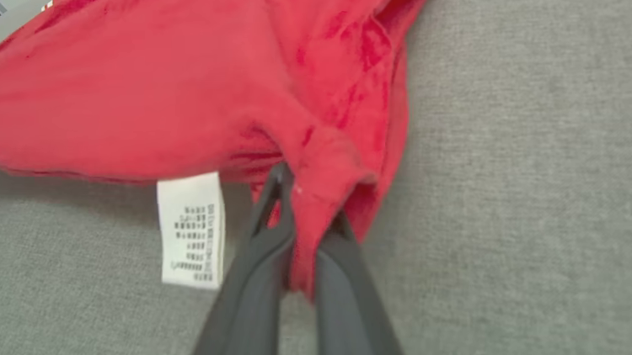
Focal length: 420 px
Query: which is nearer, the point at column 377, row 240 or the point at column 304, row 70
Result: The point at column 377, row 240
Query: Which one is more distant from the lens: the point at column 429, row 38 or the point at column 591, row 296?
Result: The point at column 429, row 38
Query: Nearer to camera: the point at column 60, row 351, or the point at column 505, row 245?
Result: The point at column 505, row 245
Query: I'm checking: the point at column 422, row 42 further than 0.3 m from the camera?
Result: No
